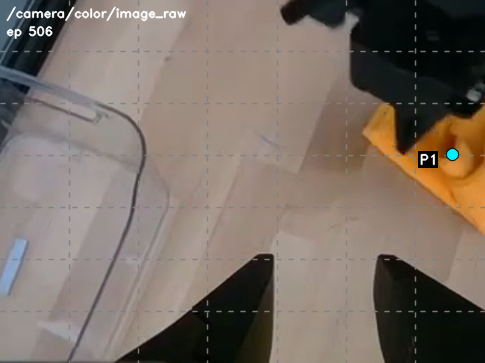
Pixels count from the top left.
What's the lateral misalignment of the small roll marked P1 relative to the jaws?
11.4 centimetres to the right, more or less.
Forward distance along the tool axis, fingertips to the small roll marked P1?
23.7 centimetres from the fingertips.
